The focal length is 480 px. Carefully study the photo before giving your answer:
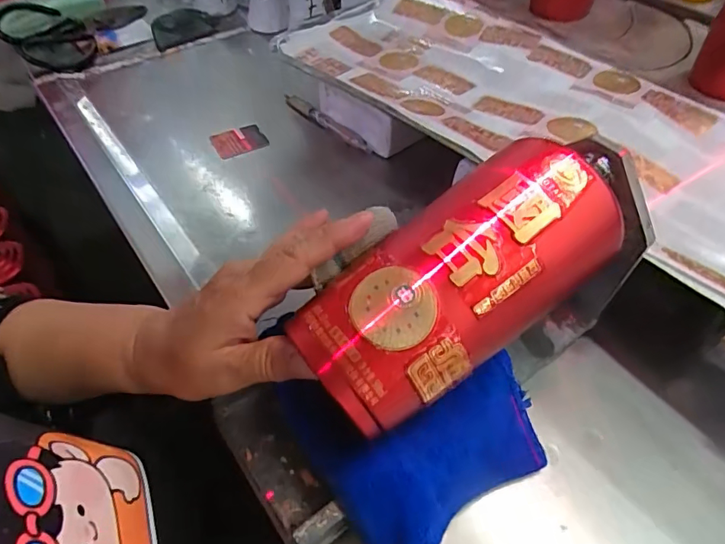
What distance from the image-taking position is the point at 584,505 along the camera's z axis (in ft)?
0.90

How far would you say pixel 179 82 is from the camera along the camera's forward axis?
587 millimetres

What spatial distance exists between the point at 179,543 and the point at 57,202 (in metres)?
1.51

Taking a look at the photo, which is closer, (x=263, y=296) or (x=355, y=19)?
(x=263, y=296)

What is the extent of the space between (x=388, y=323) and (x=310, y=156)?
303mm

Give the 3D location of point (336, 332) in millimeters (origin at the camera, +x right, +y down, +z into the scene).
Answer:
(-12, 27, 216)

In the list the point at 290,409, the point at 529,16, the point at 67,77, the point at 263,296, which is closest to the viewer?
the point at 263,296

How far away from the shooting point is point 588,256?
24.3 centimetres

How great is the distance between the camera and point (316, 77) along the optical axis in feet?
1.55

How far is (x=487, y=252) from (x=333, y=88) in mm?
305

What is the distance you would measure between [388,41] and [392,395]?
416 millimetres

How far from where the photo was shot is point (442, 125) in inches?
15.39

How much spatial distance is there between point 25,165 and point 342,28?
148.7cm

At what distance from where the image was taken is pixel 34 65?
1.717 ft

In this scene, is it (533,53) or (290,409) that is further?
(533,53)

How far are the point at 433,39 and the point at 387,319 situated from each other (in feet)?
1.34

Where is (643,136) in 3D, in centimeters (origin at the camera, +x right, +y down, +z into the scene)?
(23.2, -11.2, 40.0)

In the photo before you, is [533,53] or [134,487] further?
[533,53]

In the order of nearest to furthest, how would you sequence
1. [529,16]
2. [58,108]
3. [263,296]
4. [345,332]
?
[345,332], [263,296], [58,108], [529,16]

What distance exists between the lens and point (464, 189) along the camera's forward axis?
0.805ft

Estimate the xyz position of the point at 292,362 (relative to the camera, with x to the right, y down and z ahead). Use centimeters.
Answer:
(-3.4, 4.5, 23.2)

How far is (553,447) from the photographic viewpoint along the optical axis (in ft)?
0.95

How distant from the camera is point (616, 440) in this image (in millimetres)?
300
